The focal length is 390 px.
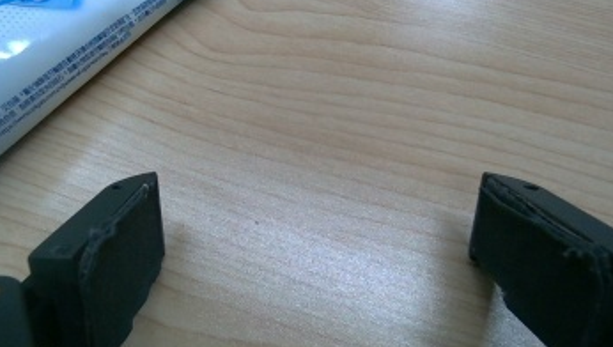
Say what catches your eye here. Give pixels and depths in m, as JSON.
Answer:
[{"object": "tube", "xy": [41, 39], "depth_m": 0.104}]

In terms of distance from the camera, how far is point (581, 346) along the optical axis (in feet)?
0.21

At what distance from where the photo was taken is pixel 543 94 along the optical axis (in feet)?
0.44

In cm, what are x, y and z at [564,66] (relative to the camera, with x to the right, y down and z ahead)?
(9.0, -3.7, 13.9)

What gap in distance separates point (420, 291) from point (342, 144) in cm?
4.8

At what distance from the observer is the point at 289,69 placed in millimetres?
133

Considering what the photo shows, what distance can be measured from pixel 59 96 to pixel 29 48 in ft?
0.05

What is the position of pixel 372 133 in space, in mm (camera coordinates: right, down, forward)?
(21, -13, 122)

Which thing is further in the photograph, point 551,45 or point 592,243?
point 551,45

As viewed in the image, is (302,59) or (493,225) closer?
(493,225)

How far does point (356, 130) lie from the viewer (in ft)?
0.40

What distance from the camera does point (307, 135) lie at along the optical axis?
0.12 metres

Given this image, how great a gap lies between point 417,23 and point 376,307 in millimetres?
105

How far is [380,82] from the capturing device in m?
0.13

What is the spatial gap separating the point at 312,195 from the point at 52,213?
0.244ft

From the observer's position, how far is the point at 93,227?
2.51 inches

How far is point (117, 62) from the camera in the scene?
131 mm

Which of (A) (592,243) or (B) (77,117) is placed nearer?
(A) (592,243)
